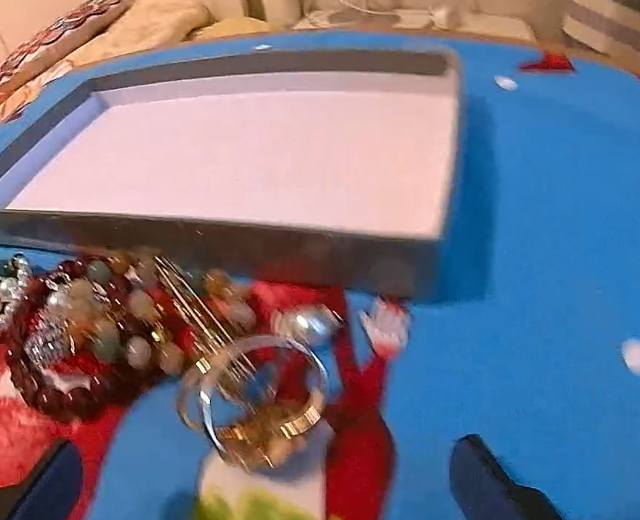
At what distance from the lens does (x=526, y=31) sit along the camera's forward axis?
78.5 cm

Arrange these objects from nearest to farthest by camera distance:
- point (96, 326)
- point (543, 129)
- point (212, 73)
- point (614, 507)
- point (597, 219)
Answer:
point (614, 507)
point (96, 326)
point (597, 219)
point (543, 129)
point (212, 73)

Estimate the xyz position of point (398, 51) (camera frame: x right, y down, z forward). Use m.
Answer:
(0.051, -0.130, 0.257)

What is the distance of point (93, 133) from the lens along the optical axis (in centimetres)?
31.0

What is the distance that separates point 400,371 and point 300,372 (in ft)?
0.11

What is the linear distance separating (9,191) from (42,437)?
0.21 meters

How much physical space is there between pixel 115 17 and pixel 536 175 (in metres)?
1.04

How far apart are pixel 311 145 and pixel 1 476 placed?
0.22 metres

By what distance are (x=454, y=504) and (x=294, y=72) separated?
26.7 centimetres

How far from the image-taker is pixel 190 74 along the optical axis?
0.31 metres

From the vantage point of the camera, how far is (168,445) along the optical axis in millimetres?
133

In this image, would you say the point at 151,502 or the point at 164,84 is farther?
the point at 164,84

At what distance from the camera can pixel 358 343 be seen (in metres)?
0.15

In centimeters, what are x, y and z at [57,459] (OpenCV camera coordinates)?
(-5.9, 4.4, 8.1)

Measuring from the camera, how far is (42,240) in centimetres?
20.7

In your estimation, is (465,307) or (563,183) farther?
(563,183)

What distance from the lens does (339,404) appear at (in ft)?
0.45

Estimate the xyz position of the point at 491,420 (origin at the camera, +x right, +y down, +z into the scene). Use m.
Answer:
(0.055, 0.048, 0.127)

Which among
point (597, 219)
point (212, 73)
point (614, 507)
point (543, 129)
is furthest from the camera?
point (212, 73)

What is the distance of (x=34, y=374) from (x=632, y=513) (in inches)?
8.58

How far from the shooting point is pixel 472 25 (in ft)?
2.65

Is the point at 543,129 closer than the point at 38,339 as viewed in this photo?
No

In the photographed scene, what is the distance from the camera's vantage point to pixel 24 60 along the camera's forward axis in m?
0.78
